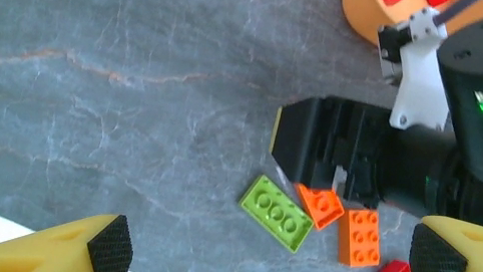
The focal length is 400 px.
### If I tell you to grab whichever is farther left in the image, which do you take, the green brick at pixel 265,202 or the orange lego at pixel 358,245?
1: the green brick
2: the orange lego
1

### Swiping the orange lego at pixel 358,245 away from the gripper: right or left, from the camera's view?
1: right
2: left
1

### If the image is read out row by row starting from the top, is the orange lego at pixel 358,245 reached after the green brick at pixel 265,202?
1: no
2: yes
2

